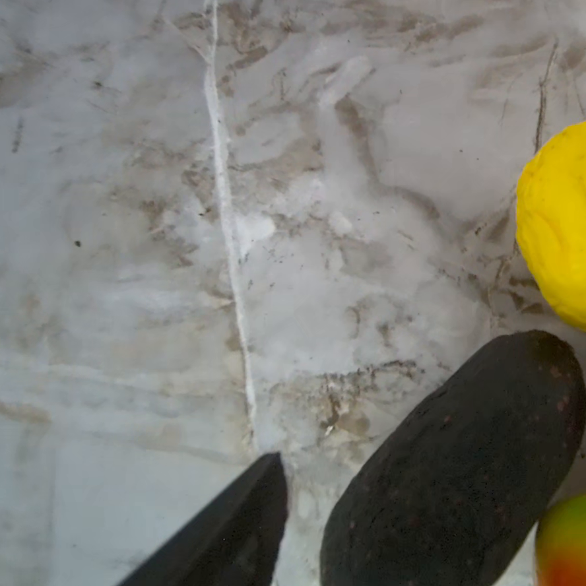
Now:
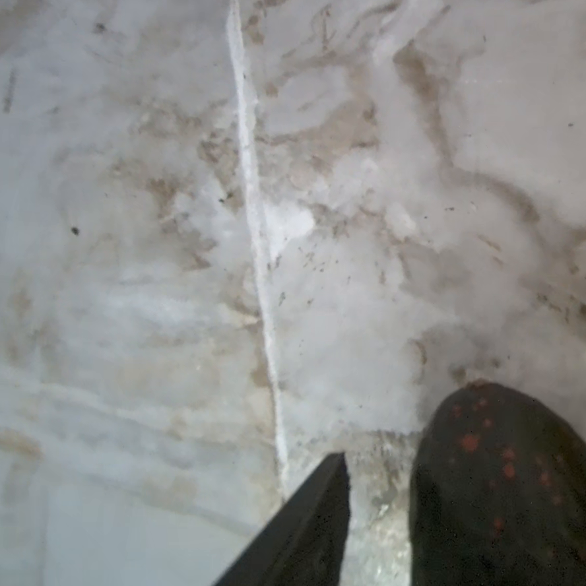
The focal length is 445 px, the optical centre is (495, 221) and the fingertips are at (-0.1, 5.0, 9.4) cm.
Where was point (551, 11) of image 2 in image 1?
[447, 72]
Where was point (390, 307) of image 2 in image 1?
[333, 285]
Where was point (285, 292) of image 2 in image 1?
[252, 279]
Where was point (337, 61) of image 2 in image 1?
[291, 108]
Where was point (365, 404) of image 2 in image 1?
[314, 356]
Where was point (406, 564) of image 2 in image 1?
[344, 466]
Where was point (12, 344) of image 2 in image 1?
[22, 336]
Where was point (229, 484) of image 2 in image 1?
[209, 425]
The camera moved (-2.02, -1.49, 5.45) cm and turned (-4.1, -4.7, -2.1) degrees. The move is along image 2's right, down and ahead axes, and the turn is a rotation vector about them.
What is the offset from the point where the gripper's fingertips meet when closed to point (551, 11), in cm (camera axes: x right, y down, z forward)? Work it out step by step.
Same point in image 1: (447, 72)
Lens distortion: small
With the camera's turn undone = (447, 72) rotated by (4.1, 4.7, 2.1) degrees = (489, 35)
Shift in x = 489 - 551 = -62 px
Pixels from centre = 489 - 495 = -6 px
Depth = (focal length × move right - pixels from centre × move ahead) / shift = (445 × (-2.02) - (-6) × 5.45) / (-62) = (-898.9 - (-32.7)) / (-62) = -866.2 / (-62) = 14.0 cm
Right of the camera ≈ 1.8 cm
Down from the camera ≈ -6.2 cm
From the fingertips = (right, down, depth) - fingertips = (1.8, -6.2, 14.0) - (-0.1, 5.0, 9.4) = (1.9, -11.2, 4.6) cm
Would closing now pinch that exact spot? no
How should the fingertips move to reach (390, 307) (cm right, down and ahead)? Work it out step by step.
Same point in image 1: (333, 285)
Lens distortion: small
With the camera's turn undone = (333, 285) rotated by (4.1, 4.7, 2.1) degrees = (373, 246)
Shift in y = 246 - 307 = -61 px
Pixels from centre = 246 - 221 = 25 px
Depth = (focal length × move down - pixels from centre × move ahead) / shift = (445 × (-1.49) - 25 × 5.45) / (-61) = (-663.05 - 136.25) / (-61) = -799.3 / (-61) = 13.1 cm
Right of the camera = (x - centre x) × depth / focal length = (390 - 495) × 13.1 / 445 = -3.1 cm
Down from the camera = (y - centre y) × depth / focal length = (307 - 221) × 13.1 / 445 = 2.5 cm
From the fingertips = (right, down, depth) - fingertips = (-3.1, 2.5, 13.1) - (-0.1, 5.0, 9.4) = (-3.0, -2.5, 3.7) cm
Would closing now pinch that exact spot? no
